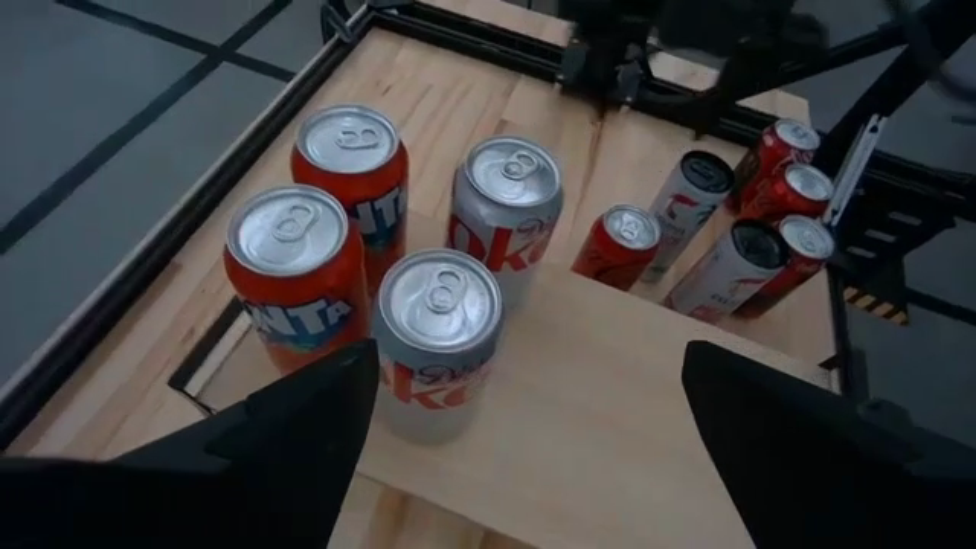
The red can at 618,250 is at a depth of 45cm.
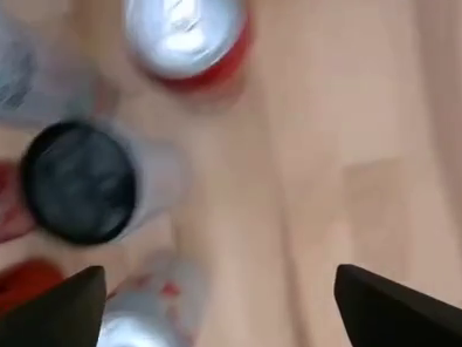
The silver-topped can at 187,34 is at a depth of 18cm.
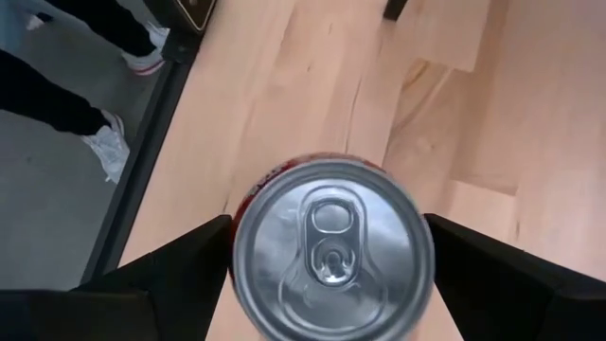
The can is at a depth of 8cm.
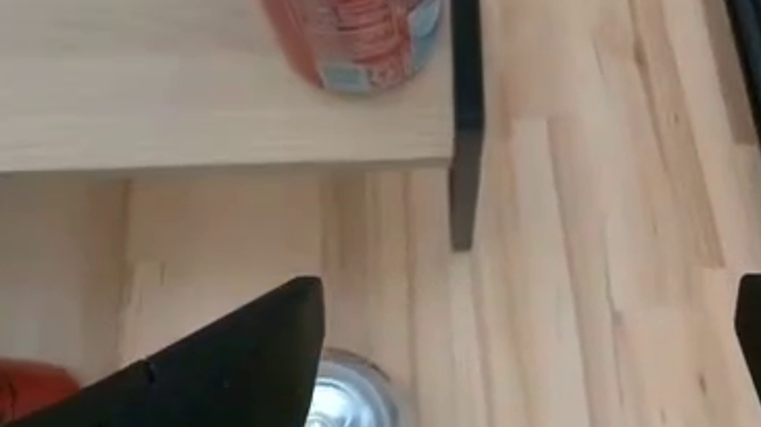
The pale shelf board at 42,36 is at a depth of 28cm.
